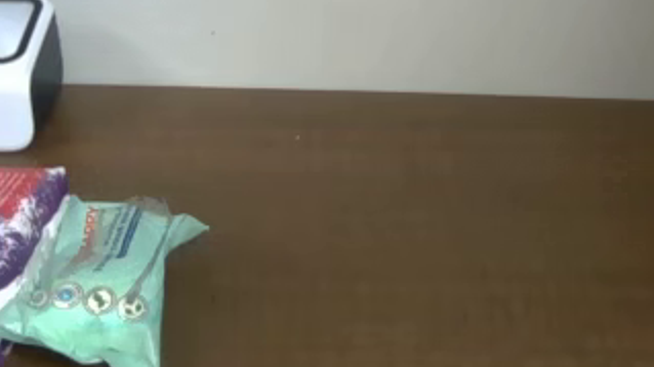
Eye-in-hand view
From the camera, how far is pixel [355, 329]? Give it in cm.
35.3
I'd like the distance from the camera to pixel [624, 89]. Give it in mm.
632
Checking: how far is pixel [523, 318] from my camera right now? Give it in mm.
364
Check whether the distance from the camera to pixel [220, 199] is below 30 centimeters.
no
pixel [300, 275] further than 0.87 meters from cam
no
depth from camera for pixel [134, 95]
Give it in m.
0.605
